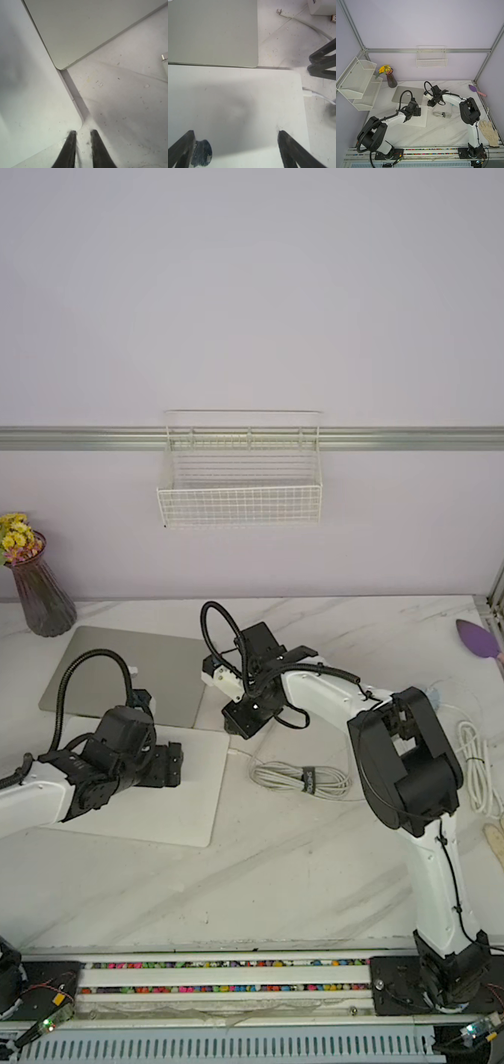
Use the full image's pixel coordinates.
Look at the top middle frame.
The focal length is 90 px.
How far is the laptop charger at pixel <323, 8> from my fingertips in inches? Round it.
11 in
